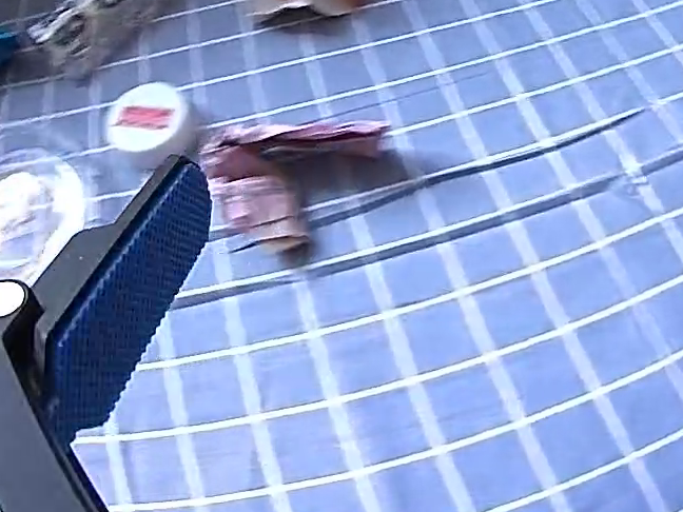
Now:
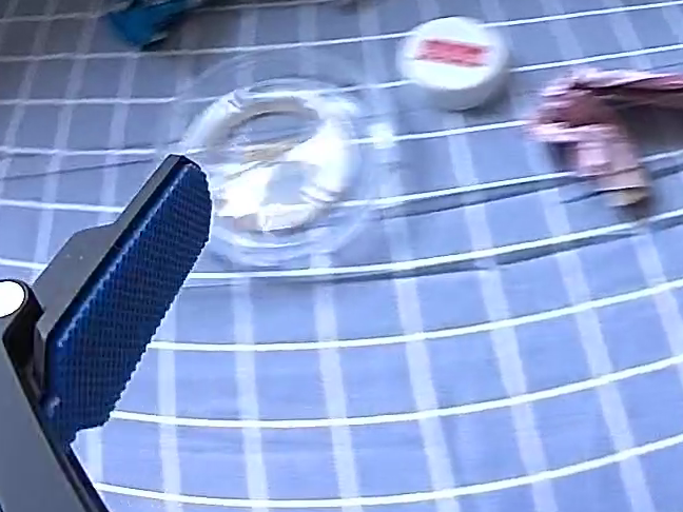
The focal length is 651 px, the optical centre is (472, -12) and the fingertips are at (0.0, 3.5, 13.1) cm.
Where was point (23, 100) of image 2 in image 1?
out of view
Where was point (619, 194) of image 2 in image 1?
[271, 243]
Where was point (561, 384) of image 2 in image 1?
[219, 419]
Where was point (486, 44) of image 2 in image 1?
[172, 107]
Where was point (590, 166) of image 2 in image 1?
[235, 219]
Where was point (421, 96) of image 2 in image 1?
[122, 159]
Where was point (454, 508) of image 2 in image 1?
out of view
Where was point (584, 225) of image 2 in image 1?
[246, 273]
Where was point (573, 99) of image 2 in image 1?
[225, 155]
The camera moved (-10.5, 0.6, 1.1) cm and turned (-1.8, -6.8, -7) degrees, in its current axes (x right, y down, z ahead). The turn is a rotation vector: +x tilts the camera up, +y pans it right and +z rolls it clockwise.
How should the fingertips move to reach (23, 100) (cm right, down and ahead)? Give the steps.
Match in image 1: out of view, so can't triangulate
Depth ≈ 23.2 cm
Right of the camera ≈ -19.6 cm
Down from the camera ≈ 4.9 cm
From the fingertips = (right, down, depth) − fingertips = (-19.6, 4.9, 23.2) − (0.0, 3.5, 13.1) = (-19.6, 1.4, 10.1) cm
Between the fingers? no
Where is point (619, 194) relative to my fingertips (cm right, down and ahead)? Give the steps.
Match in image 1: (271, 243)
Lens distortion: too large to triangulate
Depth ≈ 20.8 cm
Right of the camera ≈ 4.9 cm
Down from the camera ≈ 6.9 cm
From the fingertips = (right, down, depth) − fingertips = (4.9, 6.9, 20.8) − (0.0, 3.5, 13.1) = (4.9, 3.4, 7.7) cm
Between the fingers? no
